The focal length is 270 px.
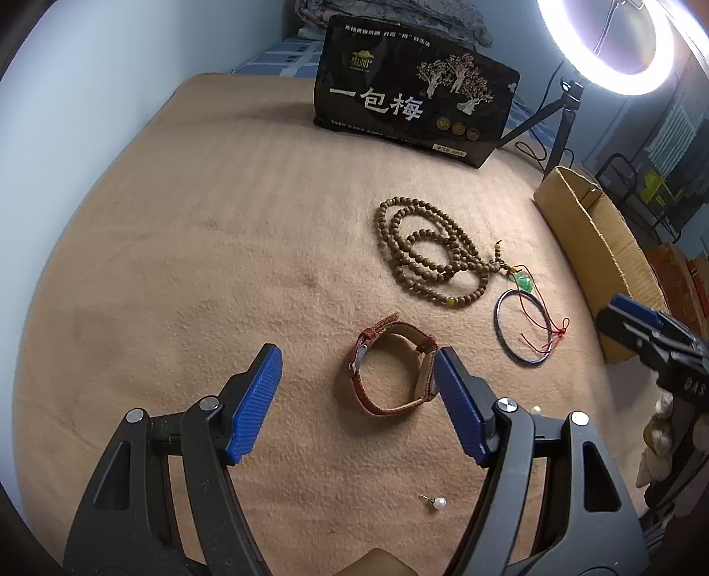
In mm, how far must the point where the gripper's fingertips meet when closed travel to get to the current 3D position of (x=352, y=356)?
24

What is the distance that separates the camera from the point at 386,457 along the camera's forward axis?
139 mm

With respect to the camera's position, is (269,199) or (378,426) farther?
(269,199)

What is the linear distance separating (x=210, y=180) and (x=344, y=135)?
16.8 centimetres

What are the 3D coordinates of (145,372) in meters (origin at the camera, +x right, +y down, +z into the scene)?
(-0.137, 0.060, 0.132)

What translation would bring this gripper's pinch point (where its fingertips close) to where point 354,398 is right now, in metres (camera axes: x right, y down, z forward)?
(-0.001, 0.037, 0.024)

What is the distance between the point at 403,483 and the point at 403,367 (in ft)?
0.26

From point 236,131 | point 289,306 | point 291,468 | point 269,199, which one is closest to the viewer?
point 291,468

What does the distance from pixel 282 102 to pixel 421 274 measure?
0.32m

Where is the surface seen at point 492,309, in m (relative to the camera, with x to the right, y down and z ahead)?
(0.114, 0.025, 0.206)

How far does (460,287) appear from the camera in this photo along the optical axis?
0.21 meters

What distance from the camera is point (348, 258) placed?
20.5cm

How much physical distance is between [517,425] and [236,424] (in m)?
0.08

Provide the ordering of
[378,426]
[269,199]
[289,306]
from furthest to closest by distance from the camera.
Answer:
[269,199] > [289,306] > [378,426]

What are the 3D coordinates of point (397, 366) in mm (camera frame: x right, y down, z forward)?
(27, 56, 170)

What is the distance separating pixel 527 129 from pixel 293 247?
16.66 inches

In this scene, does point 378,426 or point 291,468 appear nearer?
point 291,468

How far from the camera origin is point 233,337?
0.520 ft

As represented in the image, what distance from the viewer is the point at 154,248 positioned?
0.576ft

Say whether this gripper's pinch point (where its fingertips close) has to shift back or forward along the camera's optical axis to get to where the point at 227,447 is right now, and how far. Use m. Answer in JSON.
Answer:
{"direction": "back", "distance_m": 0.074}

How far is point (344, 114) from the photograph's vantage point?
0.29 meters

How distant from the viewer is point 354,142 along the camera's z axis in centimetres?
29.4

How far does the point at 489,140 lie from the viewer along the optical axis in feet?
0.93

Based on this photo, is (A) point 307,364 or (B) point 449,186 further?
(B) point 449,186

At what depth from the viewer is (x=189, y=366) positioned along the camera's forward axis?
0.14m

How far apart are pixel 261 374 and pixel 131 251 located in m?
0.18

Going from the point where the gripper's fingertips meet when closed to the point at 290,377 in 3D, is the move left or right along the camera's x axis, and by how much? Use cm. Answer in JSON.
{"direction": "left", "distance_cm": 3.9}
